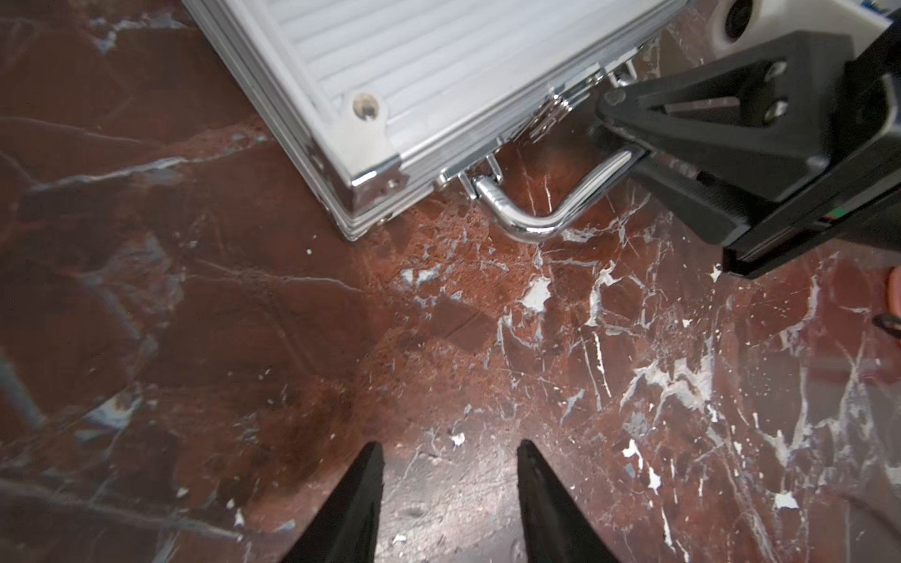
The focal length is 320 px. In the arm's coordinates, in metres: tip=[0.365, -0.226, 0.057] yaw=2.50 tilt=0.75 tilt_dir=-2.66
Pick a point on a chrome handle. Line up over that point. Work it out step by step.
Chrome handle: pixel (523, 227)
Going straight down, the gripper lands at: (409, 424)
Gap right in the image: about 0.035 m
Gap up in the image: about 0.075 m
Image right, in the arm's axes = (cos(yaw), sin(yaw)) = (cos(2.50), sin(2.50)) = (-0.801, 0.598)
Image up, in the arm's axes = (-sin(yaw), cos(yaw)) = (-0.598, -0.801)
Move = gap right * image right + gap up * image up = 0.035 * (-0.801, 0.598) + 0.075 * (-0.598, -0.801) = (-0.073, -0.039) m
Goal = tip + move = (0.365, -0.226) + (-0.073, -0.039) = (0.292, -0.265) m
Distance to move = sqrt((-0.073)^2 + (-0.039)^2) = 0.083 m
Lined up before the move (within 0.02 m)? 0.083 >= 0.02, so no
